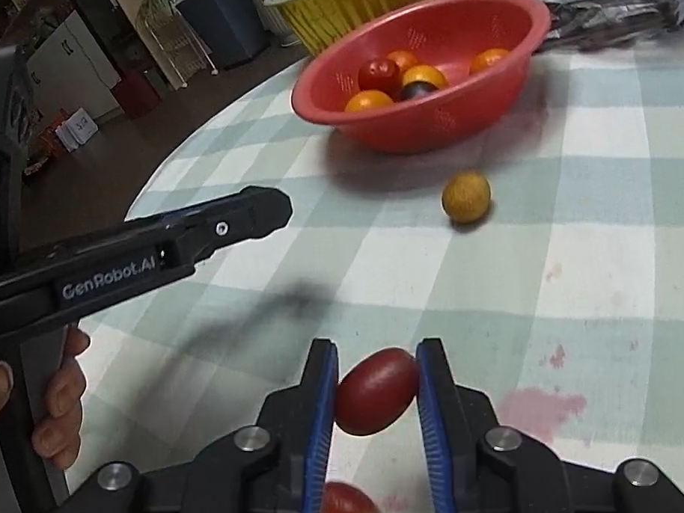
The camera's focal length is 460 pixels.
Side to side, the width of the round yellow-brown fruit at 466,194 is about 2.6 centimetres.
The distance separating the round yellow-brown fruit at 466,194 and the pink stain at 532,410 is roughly 11.5 centimetres.
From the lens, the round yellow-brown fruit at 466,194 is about 23.2 centimetres away.
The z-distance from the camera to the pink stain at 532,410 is 16.2 centimetres.
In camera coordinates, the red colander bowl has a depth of 37.0 centimetres.
